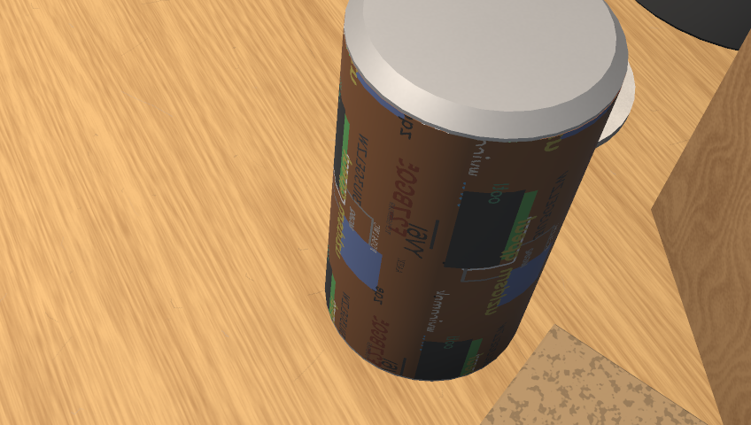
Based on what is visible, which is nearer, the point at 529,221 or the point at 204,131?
the point at 529,221

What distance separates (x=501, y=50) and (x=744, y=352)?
0.13 m

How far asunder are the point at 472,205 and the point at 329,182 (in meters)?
0.13

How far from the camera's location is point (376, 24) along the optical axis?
0.20 meters

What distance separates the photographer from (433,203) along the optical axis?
205 mm

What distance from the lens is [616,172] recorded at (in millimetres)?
339

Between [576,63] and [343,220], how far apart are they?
78mm

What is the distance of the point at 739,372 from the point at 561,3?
0.439 feet

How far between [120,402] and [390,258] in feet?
0.33

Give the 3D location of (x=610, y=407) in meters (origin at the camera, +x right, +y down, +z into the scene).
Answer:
(0.068, 0.056, 0.256)

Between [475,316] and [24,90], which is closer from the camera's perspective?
[475,316]

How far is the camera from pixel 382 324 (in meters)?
0.26

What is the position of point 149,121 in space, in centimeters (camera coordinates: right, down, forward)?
(-8.6, -3.4, 33.5)

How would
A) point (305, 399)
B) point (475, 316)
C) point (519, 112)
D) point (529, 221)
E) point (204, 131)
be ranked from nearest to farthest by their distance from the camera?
point (519, 112), point (529, 221), point (475, 316), point (305, 399), point (204, 131)

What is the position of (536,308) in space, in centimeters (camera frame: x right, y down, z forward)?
(5.4, 3.3, 30.0)

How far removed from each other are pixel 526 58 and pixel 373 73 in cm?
3.4

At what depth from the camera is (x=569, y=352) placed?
26.5cm

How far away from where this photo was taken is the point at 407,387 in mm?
278

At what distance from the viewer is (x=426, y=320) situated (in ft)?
0.81

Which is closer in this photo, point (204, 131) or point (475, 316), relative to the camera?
point (475, 316)

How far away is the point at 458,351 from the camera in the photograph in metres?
0.26

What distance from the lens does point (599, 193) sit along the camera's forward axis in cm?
33.2

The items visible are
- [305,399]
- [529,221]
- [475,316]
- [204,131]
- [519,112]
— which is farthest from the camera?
[204,131]
